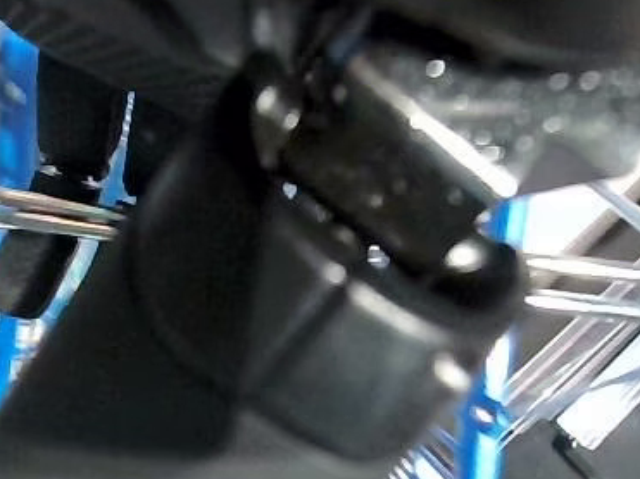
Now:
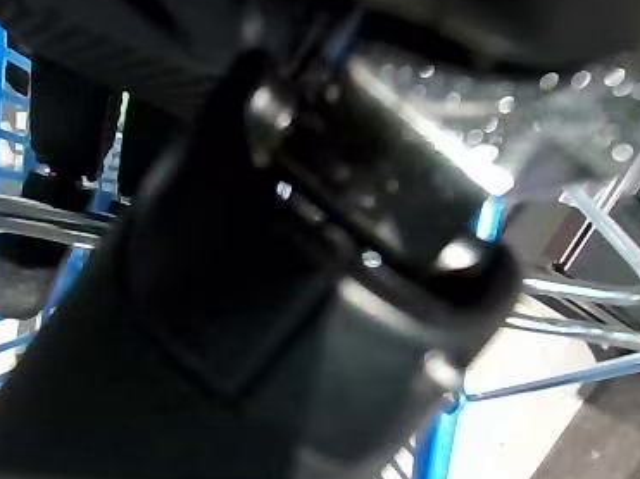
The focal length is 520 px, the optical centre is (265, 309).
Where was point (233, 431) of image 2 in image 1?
moved
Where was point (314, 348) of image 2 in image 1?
moved
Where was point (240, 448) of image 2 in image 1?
moved
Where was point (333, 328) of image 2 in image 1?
moved
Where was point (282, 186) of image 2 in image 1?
moved
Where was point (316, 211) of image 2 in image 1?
moved
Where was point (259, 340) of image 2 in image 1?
moved
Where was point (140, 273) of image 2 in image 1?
on the gripper
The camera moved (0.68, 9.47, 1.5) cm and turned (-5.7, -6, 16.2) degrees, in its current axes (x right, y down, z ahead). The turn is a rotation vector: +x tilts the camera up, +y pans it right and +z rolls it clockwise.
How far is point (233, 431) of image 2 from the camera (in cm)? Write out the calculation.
In image 1: it moved, so can't triangulate
Depth ~ 5.1 cm
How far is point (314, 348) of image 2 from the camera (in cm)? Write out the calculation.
In image 1: it moved, so can't triangulate
Depth ~ 5.1 cm
